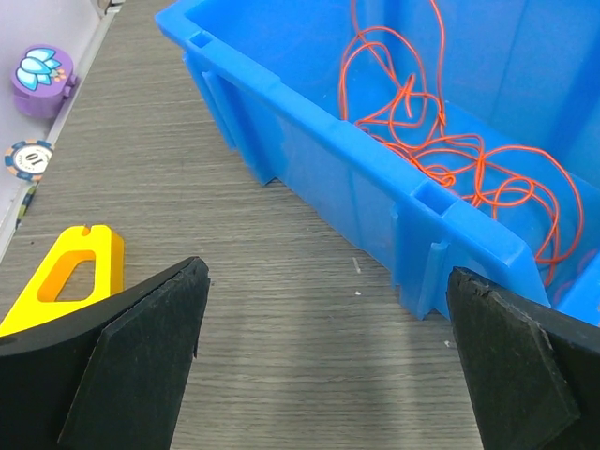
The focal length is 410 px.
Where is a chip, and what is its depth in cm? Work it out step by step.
Position in the image: (32, 159)
Edge pixels: (18, 177), (34, 142)
Size in the image = sqrt((34 - 18)^2 + (177 - 142)^2) = 38 px
Real size ≈ 3.3 cm
Depth = focal length * real size / size in the image = 410 * 3.3 / 38 = 35.6 cm
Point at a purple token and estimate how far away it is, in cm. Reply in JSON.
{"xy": [43, 80], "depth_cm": 35.9}
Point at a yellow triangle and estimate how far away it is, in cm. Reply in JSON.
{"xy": [69, 272], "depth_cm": 26.0}
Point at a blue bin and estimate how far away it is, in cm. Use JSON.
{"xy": [332, 178], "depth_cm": 19.0}
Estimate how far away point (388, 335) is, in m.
0.22
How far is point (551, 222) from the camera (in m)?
0.23
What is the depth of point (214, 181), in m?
0.29
